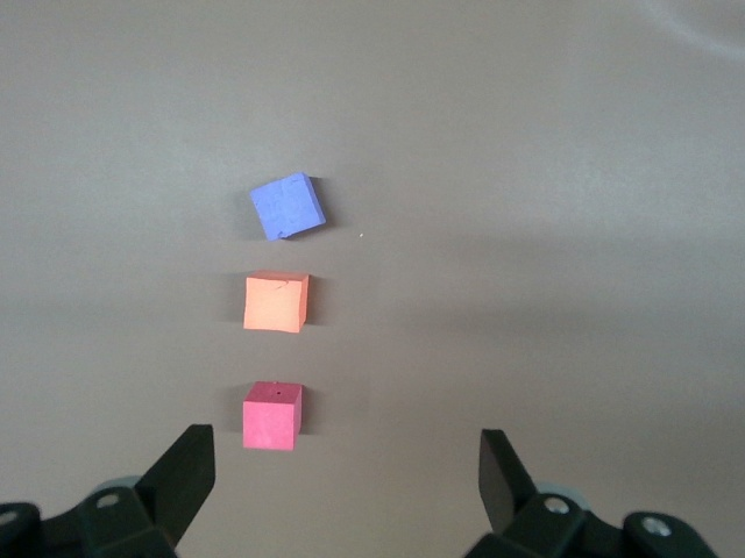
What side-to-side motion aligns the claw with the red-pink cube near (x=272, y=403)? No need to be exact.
Left: 11 cm.
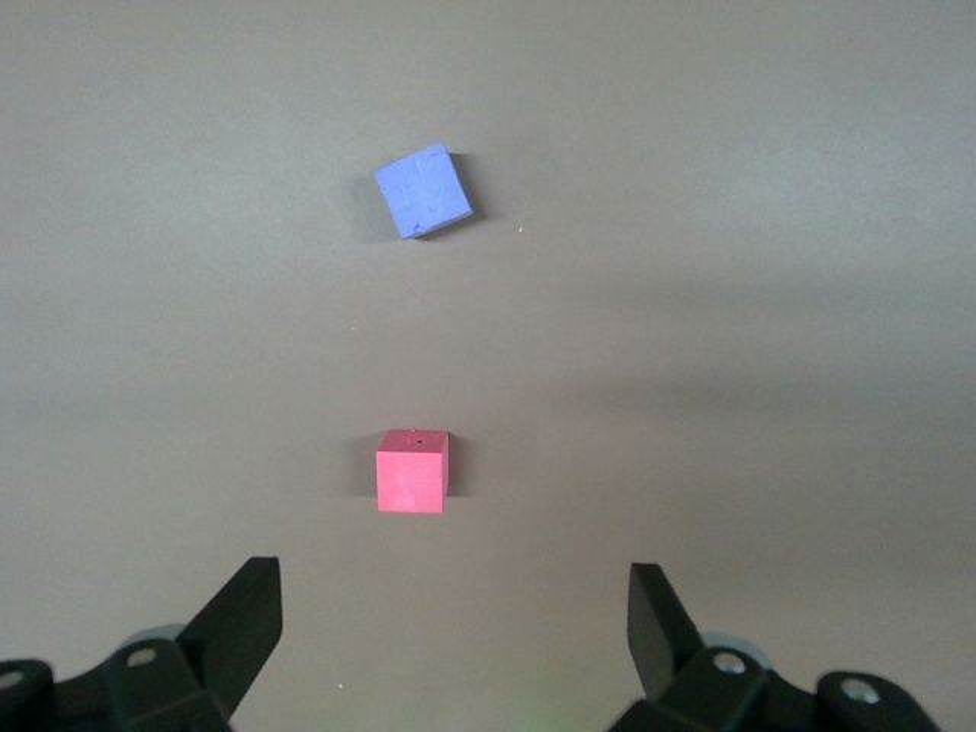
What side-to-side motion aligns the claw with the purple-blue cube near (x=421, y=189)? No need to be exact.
Left: 5 cm.
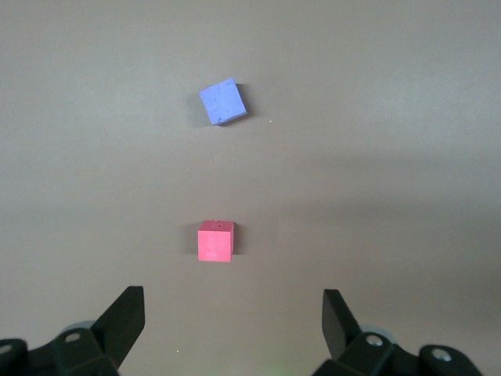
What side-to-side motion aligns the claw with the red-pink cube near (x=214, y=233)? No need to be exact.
Left: 6 cm.
